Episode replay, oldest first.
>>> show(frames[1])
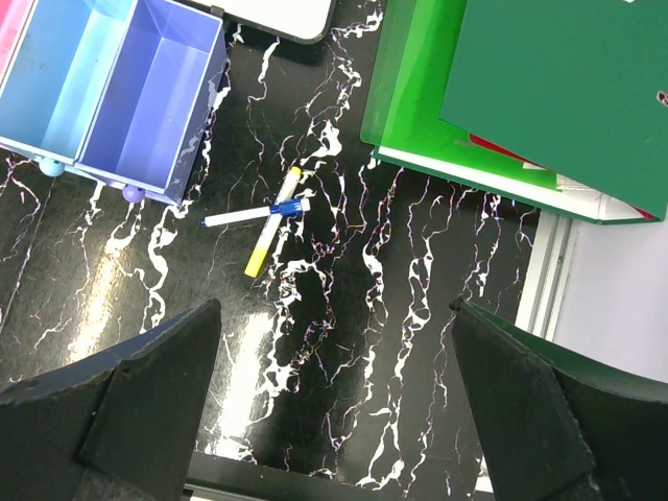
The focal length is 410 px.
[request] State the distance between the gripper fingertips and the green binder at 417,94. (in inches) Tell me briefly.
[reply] Estimated at 14.8 inches.
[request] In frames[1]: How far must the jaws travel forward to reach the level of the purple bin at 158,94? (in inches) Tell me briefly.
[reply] Around 12.4 inches to go.
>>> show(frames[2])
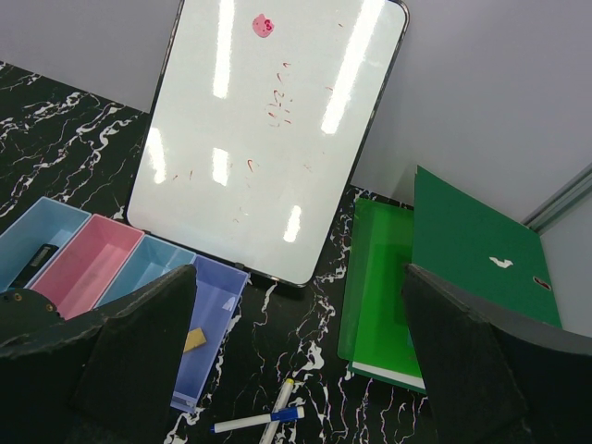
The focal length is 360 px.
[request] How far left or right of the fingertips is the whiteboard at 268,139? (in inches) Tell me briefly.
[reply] Approximately 1.6 inches to the left.
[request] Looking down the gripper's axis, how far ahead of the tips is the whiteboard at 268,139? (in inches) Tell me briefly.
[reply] Looks like 13.3 inches.
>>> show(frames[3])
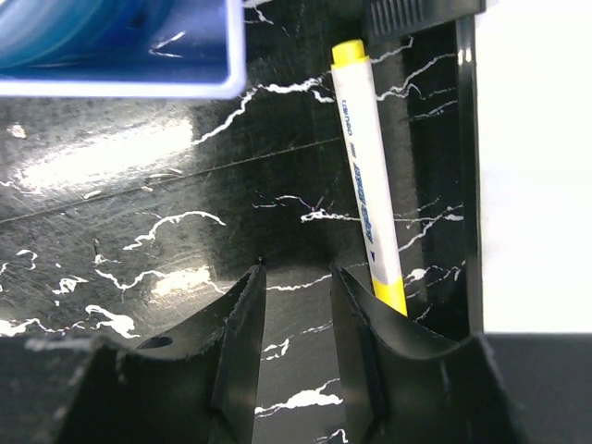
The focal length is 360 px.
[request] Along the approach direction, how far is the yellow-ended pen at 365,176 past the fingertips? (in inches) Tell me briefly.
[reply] 0.6 inches or so.
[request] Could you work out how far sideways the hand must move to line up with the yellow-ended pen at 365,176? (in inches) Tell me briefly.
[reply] Looks like 1.0 inches to the right.
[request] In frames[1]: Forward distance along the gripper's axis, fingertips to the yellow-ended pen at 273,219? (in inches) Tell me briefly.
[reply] 8.7 inches along the approach axis.
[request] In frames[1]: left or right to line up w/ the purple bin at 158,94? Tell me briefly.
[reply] Left for the purple bin at 158,94.
